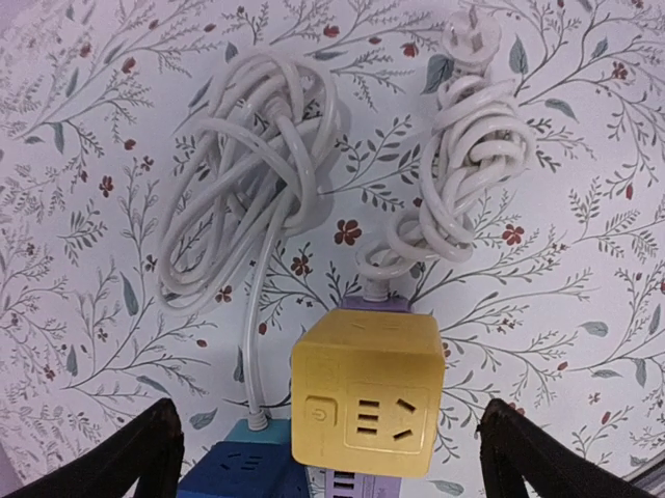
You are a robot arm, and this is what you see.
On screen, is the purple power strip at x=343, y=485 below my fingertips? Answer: yes
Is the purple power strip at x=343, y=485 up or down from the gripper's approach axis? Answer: down
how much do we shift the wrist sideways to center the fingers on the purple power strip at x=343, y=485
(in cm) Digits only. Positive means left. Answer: -0.9
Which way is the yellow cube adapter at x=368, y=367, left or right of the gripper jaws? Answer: right
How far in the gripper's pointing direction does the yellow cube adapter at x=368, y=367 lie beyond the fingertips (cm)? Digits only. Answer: 3.3
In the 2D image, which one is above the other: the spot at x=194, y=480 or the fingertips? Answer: the fingertips
